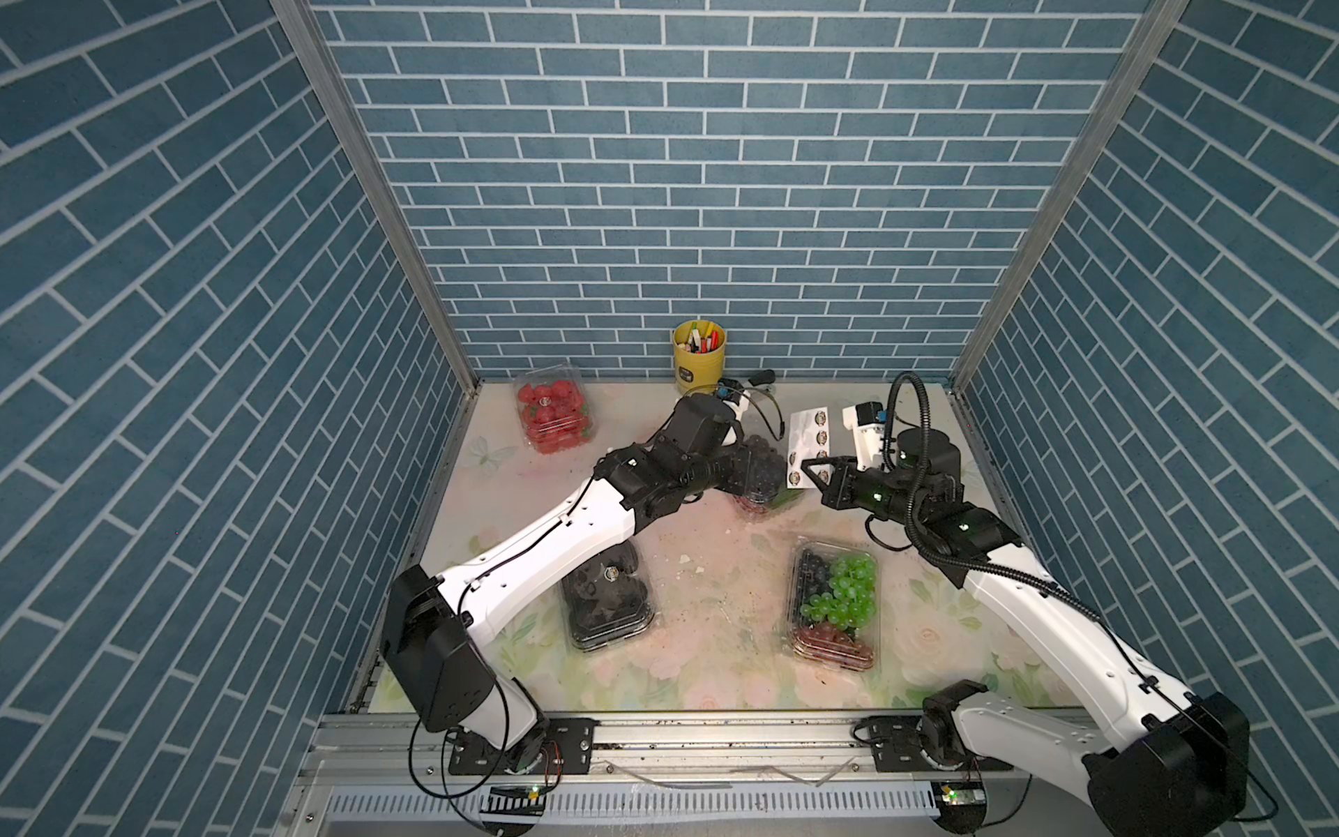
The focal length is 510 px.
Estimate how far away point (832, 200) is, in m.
0.94
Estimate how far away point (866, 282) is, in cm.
106.7
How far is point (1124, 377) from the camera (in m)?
0.79
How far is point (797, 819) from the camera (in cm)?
70.1
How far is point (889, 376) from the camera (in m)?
1.27
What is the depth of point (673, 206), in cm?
94.2
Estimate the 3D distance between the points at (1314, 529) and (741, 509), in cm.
73.6
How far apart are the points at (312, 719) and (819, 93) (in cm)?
121.9
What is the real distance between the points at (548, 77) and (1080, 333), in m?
0.97
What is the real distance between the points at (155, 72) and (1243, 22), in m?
1.24
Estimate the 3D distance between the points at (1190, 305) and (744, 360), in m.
0.77
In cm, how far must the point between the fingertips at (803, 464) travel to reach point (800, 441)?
3.6
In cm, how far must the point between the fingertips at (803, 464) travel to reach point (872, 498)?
13.5
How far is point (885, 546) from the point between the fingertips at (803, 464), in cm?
17.3
